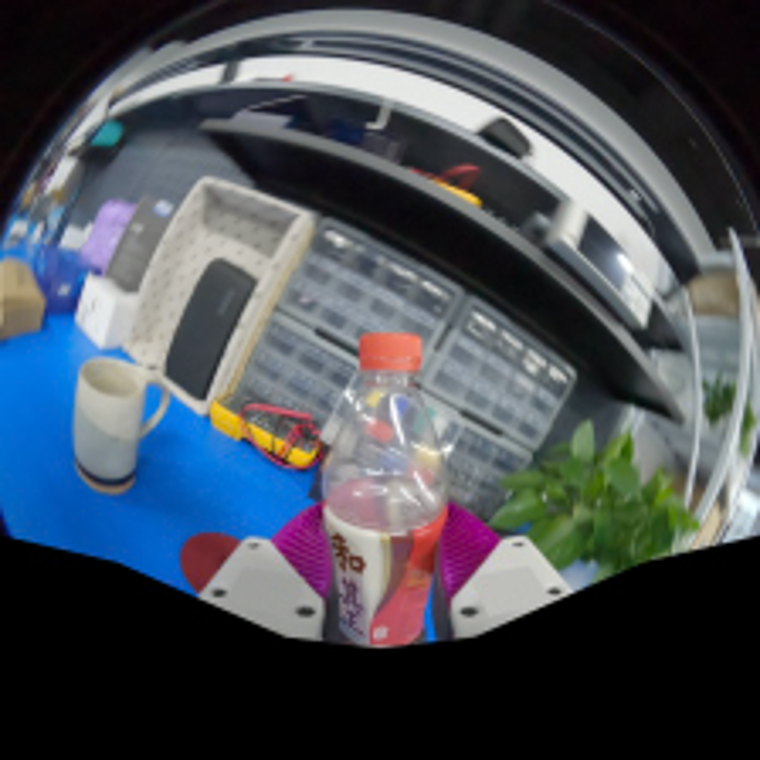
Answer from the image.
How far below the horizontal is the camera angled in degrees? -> 6
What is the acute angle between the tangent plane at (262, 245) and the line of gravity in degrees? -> 3
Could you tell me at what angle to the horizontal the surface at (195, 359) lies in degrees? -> 86
